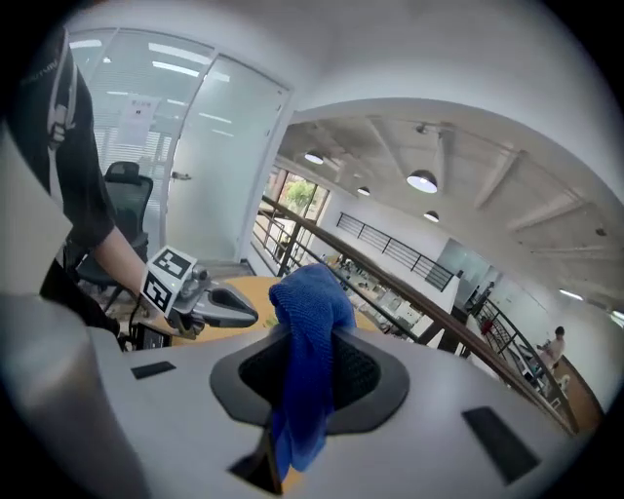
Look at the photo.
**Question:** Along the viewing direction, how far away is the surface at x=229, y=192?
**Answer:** 154.1 centimetres

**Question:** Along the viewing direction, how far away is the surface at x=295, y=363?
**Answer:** 8.5 centimetres

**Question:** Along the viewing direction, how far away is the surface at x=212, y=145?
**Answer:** 116.2 centimetres

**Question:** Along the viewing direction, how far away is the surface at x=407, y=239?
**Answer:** 548.0 centimetres

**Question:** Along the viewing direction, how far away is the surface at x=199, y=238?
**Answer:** 158.9 centimetres

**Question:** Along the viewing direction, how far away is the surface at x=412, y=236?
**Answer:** 529.7 centimetres

